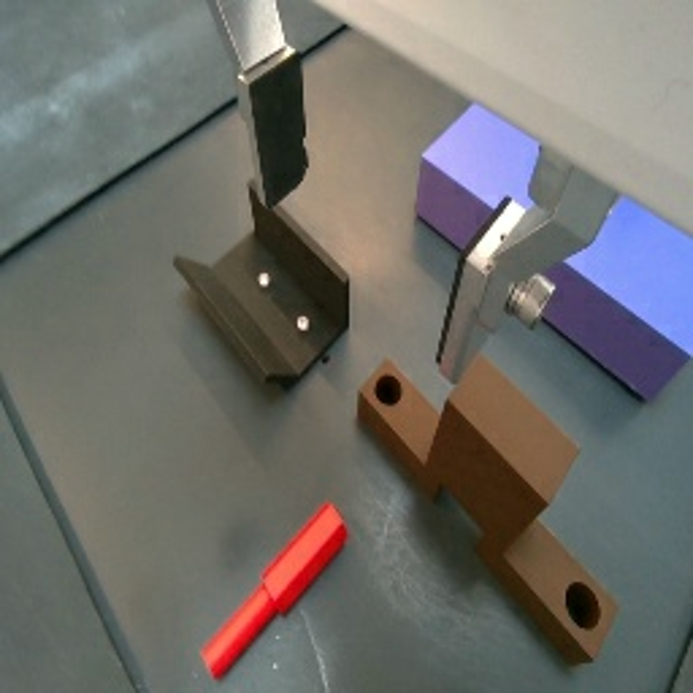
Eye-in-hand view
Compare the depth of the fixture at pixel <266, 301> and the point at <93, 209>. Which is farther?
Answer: point at <93, 209>
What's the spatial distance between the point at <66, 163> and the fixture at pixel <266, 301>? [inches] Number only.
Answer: 9
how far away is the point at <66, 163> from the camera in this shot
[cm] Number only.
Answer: 41
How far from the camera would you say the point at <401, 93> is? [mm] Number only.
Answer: 500
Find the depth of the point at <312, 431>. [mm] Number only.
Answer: 319
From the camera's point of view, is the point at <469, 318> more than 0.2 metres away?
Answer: No.
